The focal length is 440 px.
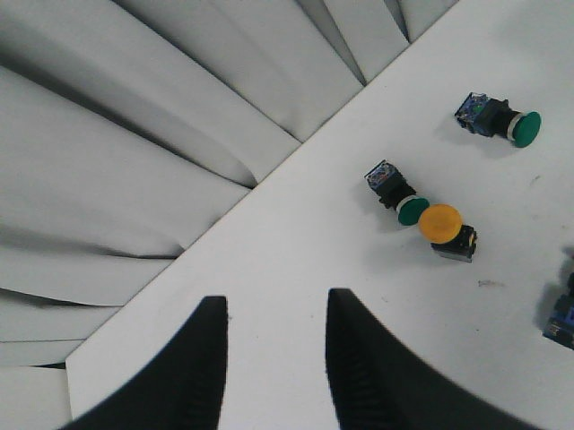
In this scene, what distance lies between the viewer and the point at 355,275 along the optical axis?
0.516m

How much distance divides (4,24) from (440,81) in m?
0.457

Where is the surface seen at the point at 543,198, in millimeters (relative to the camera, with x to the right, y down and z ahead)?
(253, 3, 438)

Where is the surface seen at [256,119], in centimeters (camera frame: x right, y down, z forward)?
(-3.8, -9.4, 54.6)

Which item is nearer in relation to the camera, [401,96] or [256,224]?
[401,96]

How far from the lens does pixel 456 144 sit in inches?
19.95

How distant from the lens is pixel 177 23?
16.64 inches

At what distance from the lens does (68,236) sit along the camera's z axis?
539mm

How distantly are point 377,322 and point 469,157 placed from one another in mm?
449

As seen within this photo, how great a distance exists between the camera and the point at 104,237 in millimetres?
569

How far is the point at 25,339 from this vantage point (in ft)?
2.088

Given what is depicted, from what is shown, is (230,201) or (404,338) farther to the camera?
(230,201)

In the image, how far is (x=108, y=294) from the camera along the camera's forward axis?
653 mm

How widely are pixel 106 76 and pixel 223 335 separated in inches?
14.52

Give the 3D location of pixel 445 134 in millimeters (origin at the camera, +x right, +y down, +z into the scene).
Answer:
(185, -71, 518)

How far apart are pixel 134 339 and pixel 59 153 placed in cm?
34.5

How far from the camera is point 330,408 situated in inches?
18.78

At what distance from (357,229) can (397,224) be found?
0.050 meters

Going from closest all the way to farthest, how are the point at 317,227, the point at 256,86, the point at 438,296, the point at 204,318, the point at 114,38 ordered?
the point at 204,318
the point at 114,38
the point at 438,296
the point at 256,86
the point at 317,227

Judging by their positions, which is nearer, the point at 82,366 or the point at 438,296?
the point at 438,296

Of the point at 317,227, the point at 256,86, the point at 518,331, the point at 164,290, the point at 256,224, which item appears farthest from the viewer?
the point at 164,290

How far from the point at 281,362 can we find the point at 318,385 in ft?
0.183

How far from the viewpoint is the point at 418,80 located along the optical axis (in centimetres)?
56.5
